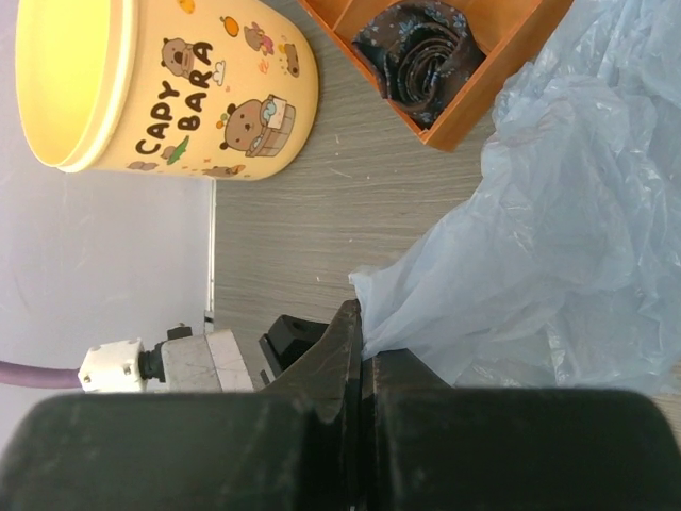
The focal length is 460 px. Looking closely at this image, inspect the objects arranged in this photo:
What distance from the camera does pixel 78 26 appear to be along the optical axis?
507mm

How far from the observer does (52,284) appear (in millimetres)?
631

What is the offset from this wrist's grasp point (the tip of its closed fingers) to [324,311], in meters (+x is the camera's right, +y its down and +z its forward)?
(-0.027, 0.048, 0.411)

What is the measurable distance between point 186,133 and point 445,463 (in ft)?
1.531

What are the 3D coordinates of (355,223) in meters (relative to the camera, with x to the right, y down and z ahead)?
(0.019, -0.037, 0.524)

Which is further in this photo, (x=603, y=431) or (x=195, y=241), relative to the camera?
(x=195, y=241)

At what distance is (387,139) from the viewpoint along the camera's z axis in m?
0.492

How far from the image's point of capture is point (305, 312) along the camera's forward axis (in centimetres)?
58.1

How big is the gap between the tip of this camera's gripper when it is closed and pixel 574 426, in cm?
11.8

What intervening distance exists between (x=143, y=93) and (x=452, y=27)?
26.4 centimetres

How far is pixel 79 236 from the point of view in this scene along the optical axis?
649 mm

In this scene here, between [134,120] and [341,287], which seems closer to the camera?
[134,120]

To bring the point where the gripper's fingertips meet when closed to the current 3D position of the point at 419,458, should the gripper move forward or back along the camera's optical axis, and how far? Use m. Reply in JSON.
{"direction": "back", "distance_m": 0.118}

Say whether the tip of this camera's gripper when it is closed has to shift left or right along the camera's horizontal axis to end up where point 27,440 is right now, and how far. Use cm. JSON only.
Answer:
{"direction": "left", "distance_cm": 3.0}

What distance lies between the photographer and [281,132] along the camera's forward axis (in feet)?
1.718

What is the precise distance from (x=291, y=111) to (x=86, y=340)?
0.434 meters

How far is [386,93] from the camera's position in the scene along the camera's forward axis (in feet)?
1.359

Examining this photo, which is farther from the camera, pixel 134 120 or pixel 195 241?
pixel 195 241

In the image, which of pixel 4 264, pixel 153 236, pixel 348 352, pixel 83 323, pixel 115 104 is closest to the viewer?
pixel 348 352

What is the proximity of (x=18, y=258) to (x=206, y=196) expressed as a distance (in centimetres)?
25.2

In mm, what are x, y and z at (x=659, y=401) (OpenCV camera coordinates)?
(240, 110, 325)

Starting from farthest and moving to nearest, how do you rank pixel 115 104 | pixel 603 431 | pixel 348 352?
1. pixel 115 104
2. pixel 348 352
3. pixel 603 431

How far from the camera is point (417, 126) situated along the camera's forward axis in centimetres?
41.4

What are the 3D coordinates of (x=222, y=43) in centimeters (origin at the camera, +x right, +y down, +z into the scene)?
(-10.9, -19.8, 44.0)

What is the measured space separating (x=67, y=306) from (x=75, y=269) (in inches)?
1.95

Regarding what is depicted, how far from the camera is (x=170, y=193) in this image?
2.425ft

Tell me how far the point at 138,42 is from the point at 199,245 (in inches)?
15.80
